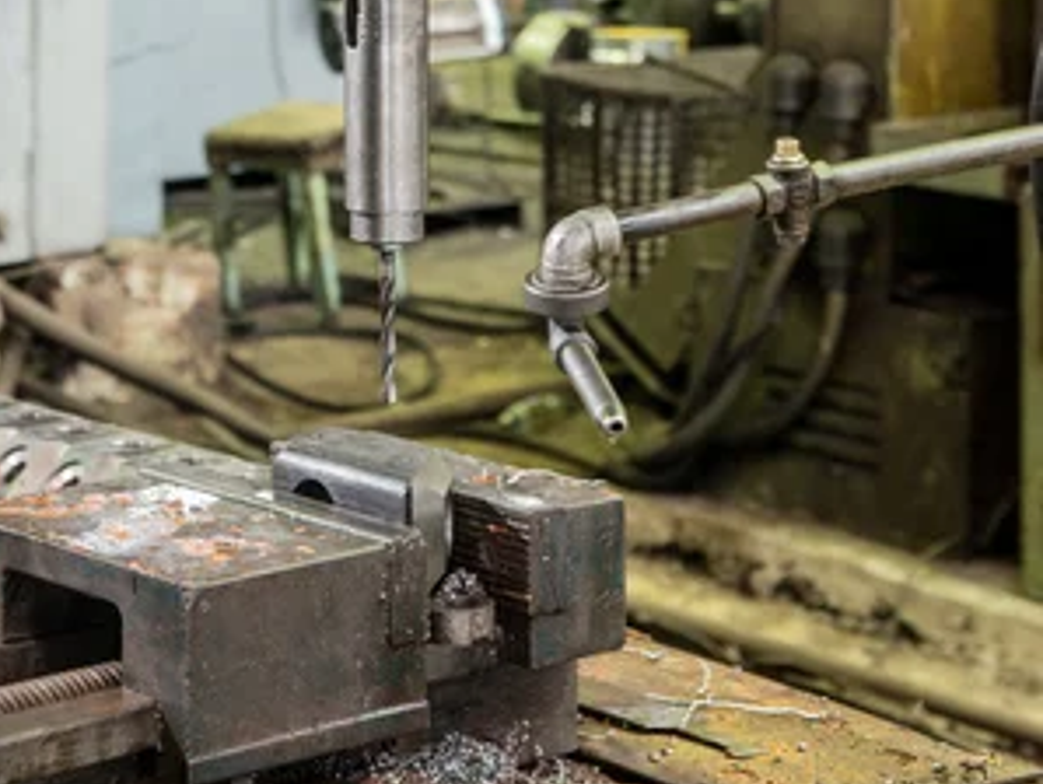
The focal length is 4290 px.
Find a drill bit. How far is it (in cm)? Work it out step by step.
Position in the image: (390, 320)
Edges: (390, 250), (390, 407)
Span in pixels = 407 - 250 = 157 px
True span ~ 10.2 cm
Depth = focal length * true span / span in pixels = 4290 * 10.2 / 157 = 278.7 cm
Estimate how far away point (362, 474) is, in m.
2.877
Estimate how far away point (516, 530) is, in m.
2.815
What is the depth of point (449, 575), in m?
2.838
